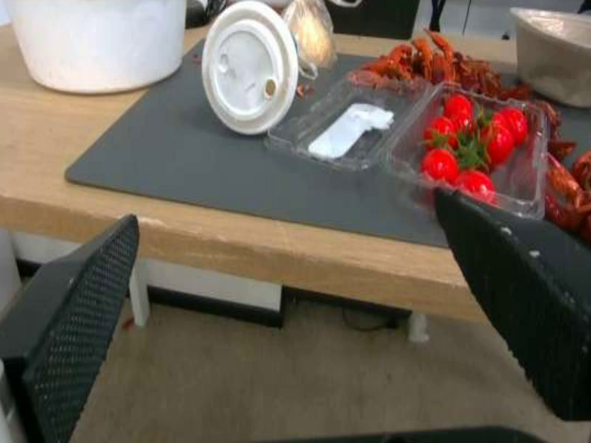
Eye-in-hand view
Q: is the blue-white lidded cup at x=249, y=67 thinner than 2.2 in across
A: no
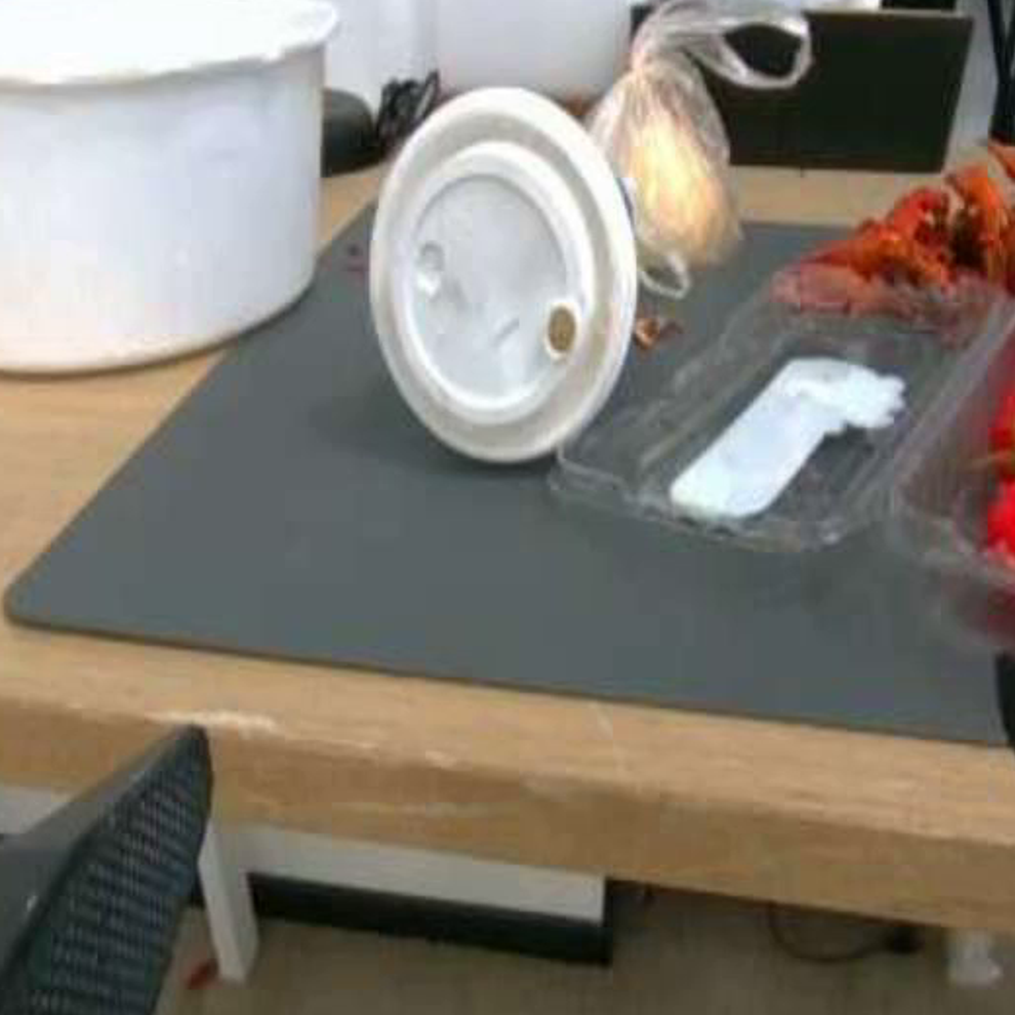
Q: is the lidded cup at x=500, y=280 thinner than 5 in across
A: yes
